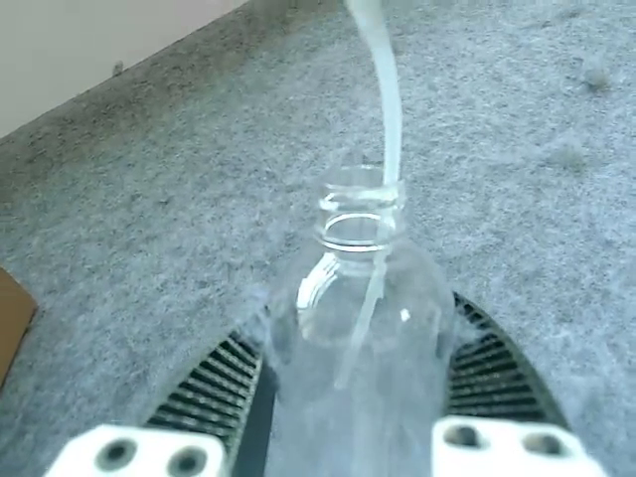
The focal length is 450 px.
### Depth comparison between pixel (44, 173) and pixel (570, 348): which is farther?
pixel (44, 173)

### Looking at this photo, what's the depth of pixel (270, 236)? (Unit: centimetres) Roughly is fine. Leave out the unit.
26

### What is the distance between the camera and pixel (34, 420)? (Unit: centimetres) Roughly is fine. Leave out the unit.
21

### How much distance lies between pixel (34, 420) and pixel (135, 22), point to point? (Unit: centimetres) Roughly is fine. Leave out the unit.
37

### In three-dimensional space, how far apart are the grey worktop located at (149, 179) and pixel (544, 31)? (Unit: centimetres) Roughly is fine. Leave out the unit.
33

